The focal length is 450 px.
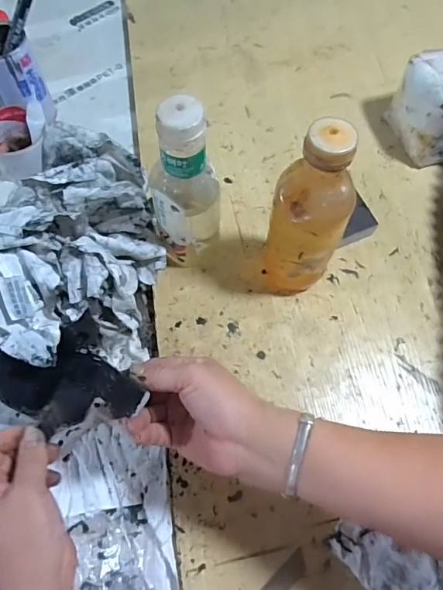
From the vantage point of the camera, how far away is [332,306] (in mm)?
515

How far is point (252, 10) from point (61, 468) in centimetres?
71.2

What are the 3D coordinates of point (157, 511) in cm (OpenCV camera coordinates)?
(-6.0, 20.3, 42.3)

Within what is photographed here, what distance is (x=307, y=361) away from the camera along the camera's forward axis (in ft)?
1.60

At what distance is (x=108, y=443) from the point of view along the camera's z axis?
0.46 meters

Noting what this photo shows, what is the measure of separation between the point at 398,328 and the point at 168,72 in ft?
1.57

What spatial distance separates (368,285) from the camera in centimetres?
52.8

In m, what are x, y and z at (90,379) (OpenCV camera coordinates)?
(-0.103, 0.066, 0.353)

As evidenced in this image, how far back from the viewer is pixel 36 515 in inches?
12.00

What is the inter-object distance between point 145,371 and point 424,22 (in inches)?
28.31

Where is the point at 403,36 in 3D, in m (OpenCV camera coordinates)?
(0.285, -0.405, 0.705)

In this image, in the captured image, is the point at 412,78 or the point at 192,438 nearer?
the point at 192,438

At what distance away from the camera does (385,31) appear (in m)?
0.71

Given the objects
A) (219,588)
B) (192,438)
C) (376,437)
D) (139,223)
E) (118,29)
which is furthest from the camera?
(118,29)

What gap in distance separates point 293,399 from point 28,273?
0.950ft

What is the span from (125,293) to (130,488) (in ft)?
0.62

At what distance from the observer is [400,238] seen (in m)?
0.55

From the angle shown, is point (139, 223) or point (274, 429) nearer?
point (274, 429)

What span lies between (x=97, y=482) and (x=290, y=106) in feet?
1.74

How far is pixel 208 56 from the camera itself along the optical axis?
667mm

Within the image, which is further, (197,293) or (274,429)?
(197,293)

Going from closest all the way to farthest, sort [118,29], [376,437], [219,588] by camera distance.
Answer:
1. [376,437]
2. [219,588]
3. [118,29]

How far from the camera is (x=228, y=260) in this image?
53.1 cm
